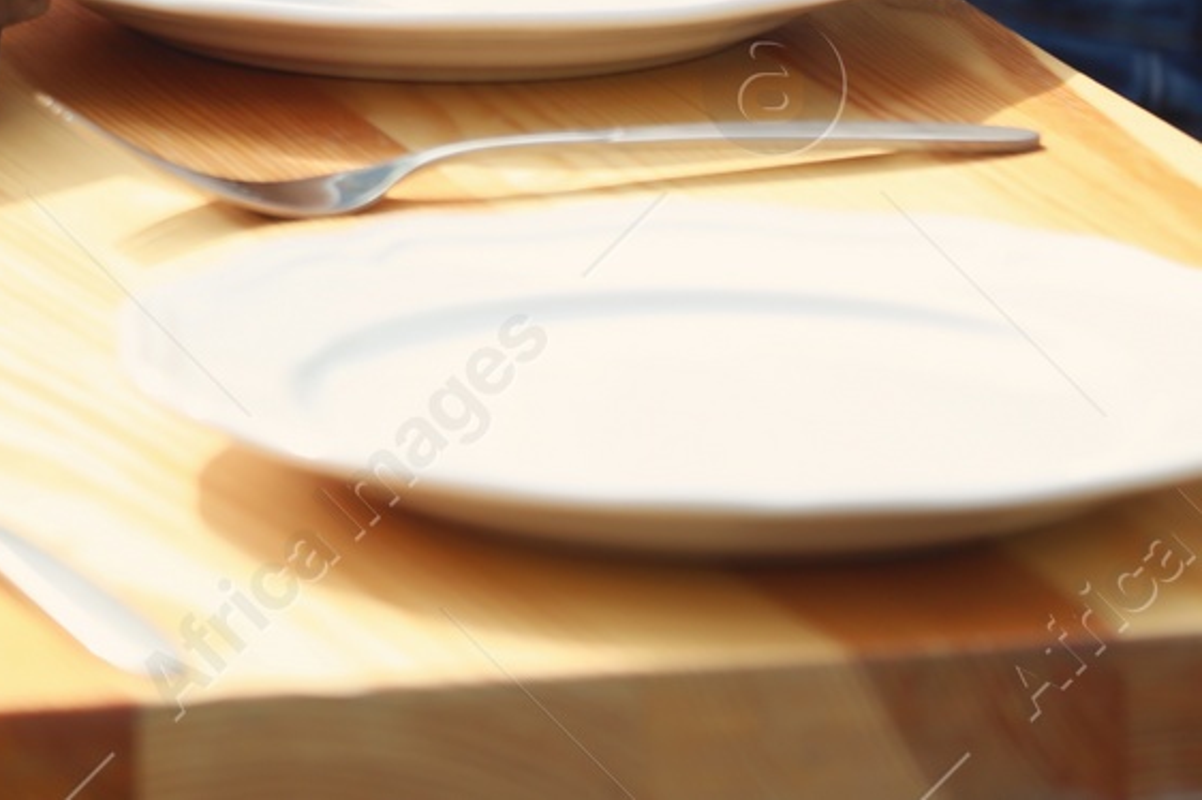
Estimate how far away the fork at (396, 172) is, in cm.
202.2
